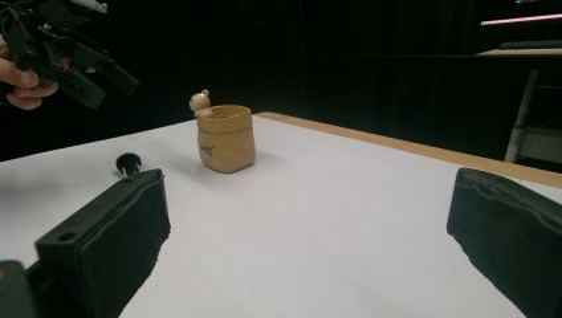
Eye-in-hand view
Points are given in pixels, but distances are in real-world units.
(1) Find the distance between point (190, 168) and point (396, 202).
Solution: 27.8cm
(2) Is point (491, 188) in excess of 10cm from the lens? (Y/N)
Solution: N
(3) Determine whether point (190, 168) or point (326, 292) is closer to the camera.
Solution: Point (326, 292)
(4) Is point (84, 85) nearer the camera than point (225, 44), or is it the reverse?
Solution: Point (84, 85)
